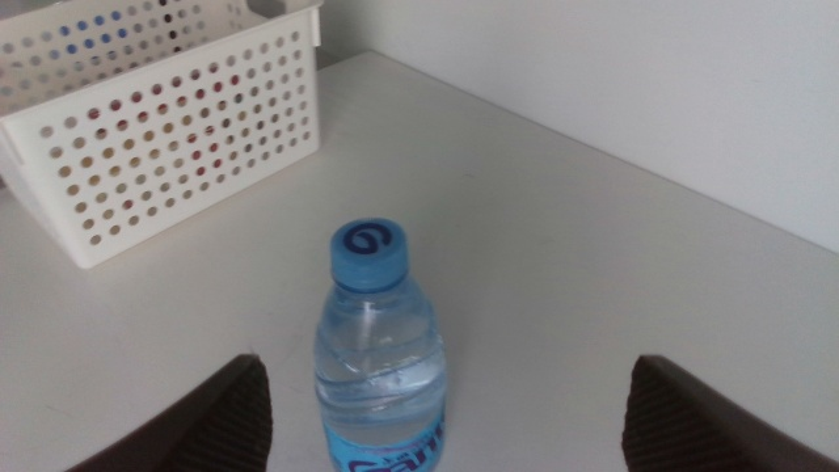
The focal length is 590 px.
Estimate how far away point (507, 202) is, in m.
0.535
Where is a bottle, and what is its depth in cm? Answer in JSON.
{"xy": [379, 354], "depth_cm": 24.9}
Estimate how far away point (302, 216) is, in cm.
52.5
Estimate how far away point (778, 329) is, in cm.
41.1
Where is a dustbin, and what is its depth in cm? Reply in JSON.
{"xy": [157, 119], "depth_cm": 44.7}
